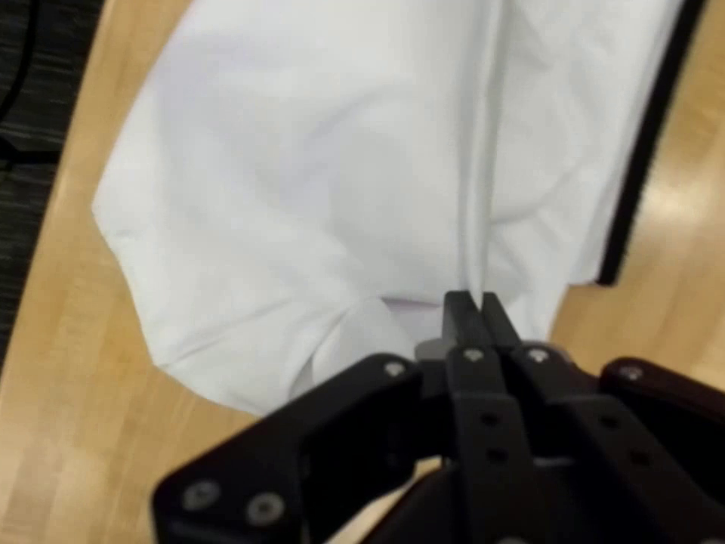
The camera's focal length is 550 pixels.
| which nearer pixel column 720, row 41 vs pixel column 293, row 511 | Pixel column 293, row 511. |
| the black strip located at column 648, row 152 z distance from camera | 11.5 in. |
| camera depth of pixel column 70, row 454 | 13.8 in. |
